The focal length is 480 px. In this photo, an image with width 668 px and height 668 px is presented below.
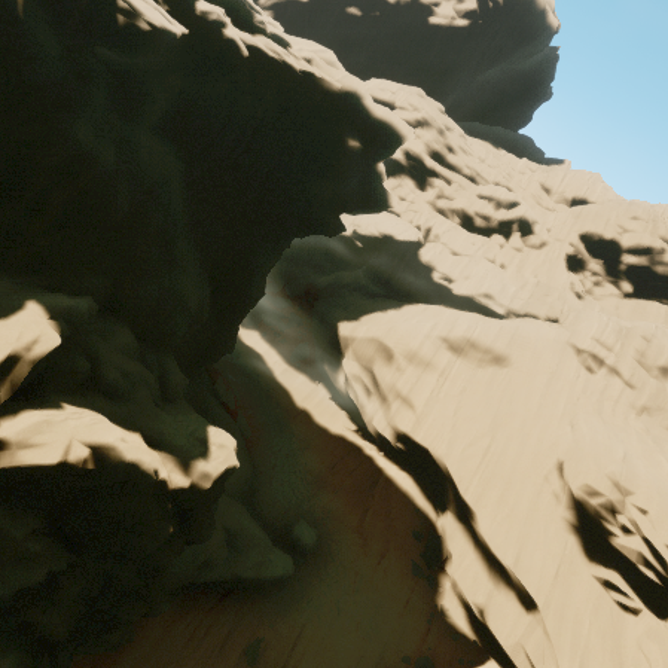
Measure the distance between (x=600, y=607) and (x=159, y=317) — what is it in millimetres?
20871

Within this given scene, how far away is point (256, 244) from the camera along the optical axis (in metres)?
21.5

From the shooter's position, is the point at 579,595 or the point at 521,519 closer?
the point at 579,595

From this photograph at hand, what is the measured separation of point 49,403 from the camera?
10.9 meters

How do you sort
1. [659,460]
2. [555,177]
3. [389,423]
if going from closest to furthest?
[659,460]
[389,423]
[555,177]

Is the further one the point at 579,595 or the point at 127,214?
the point at 579,595

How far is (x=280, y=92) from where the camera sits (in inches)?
761

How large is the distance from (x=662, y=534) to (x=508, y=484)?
6.79 m

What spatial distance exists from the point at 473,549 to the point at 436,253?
21627 millimetres

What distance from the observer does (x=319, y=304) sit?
3882 centimetres

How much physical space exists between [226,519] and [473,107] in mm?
73200

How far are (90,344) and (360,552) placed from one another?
17.5 m

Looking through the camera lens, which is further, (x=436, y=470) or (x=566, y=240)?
(x=566, y=240)

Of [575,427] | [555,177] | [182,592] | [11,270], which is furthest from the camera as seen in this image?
[555,177]

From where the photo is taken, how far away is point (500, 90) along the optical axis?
7265 cm

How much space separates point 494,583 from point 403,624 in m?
4.47

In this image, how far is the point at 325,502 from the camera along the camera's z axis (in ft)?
86.8

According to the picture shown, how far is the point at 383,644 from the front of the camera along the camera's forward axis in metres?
21.5

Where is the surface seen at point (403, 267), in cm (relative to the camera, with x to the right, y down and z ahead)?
(612, -585, 3997)

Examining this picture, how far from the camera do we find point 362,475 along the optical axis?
93.7ft

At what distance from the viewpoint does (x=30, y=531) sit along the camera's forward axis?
34.7ft

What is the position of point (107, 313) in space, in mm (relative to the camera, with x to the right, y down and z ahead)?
(-6537, -702, 14579)

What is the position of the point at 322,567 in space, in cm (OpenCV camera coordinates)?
(-39, 1050, 2317)
